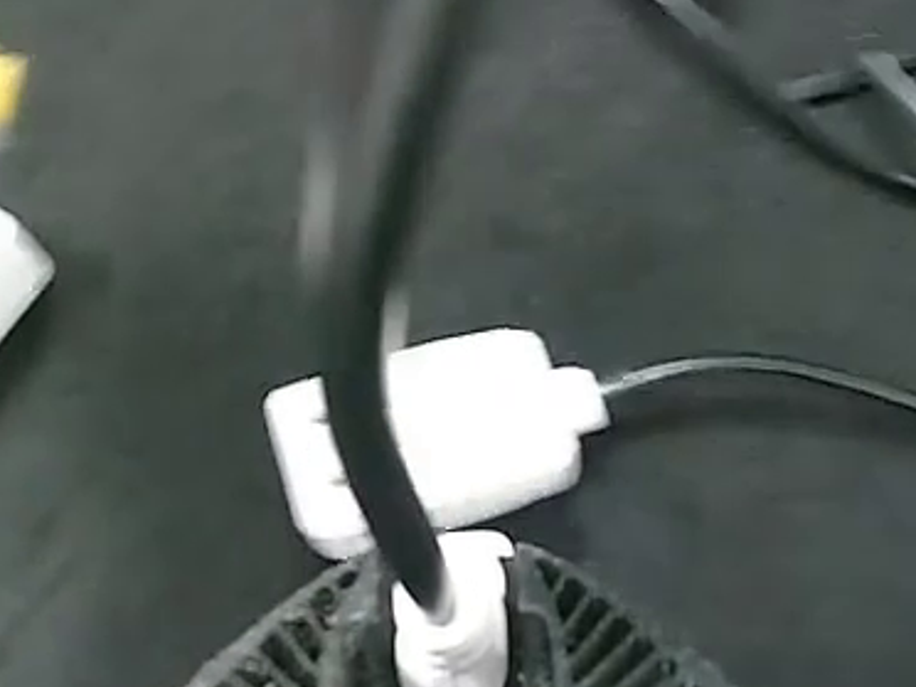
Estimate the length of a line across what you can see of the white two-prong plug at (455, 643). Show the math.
Real size ≈ 1.3 cm
Opposite edges: (393, 647), (509, 640)
Apparent size = sqrt((509 - 393)^2 + (647 - 640)^2) = 116 px
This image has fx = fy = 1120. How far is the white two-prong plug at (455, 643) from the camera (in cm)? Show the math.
Depth = focal length * real size / apparent size = 1120 * 1.3 / 116 = 12.6 cm
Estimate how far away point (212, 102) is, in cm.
23.4
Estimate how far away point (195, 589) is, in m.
0.206
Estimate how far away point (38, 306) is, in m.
0.221
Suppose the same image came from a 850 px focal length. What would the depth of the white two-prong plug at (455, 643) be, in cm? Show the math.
Depth = focal length * real size / apparent size = 850 * 1.3 / 116 = 9.5 cm
